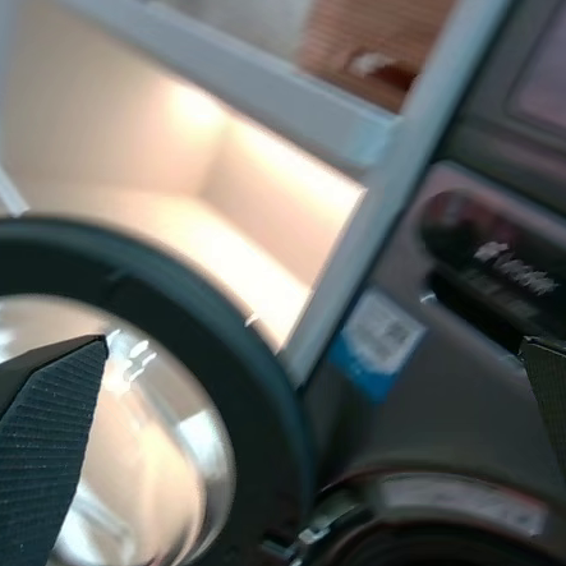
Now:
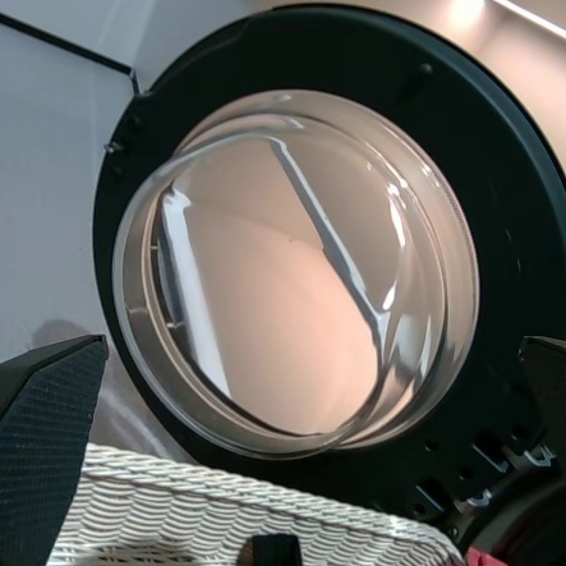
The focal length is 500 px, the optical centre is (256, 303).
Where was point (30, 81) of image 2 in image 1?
out of view
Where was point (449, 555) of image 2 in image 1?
out of view
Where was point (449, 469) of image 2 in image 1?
[253, 560]
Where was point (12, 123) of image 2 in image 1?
out of view
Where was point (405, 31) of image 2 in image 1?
[86, 245]
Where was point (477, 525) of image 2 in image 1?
out of view
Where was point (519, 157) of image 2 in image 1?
[209, 329]
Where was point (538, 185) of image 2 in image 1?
[231, 346]
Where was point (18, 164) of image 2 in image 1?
out of view
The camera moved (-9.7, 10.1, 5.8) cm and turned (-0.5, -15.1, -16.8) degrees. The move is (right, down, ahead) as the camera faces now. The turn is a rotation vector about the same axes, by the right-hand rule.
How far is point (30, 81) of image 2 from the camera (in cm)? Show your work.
Same point in image 1: out of view, so can't triangulate
Estimated depth ~ 122.1 cm
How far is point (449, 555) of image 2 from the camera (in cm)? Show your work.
Same point in image 1: out of view, so can't triangulate
Estimated depth ~ 38.2 cm
